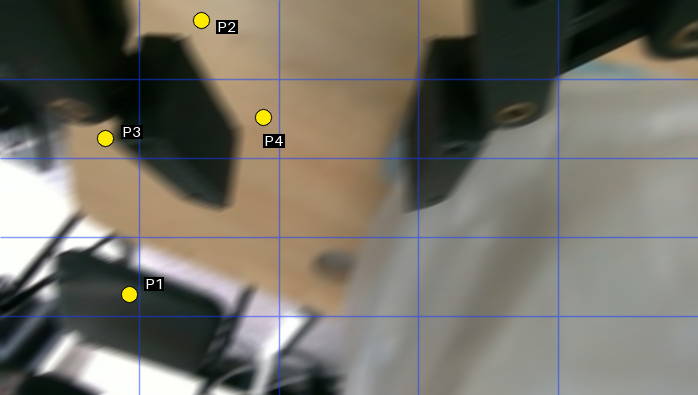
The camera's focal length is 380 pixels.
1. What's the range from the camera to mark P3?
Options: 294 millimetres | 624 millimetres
294 millimetres
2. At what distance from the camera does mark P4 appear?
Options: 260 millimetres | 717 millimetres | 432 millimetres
260 millimetres
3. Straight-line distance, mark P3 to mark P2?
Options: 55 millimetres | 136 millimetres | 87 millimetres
136 millimetres
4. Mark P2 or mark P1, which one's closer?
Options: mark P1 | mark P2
mark P2
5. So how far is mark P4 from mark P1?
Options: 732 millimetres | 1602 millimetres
732 millimetres
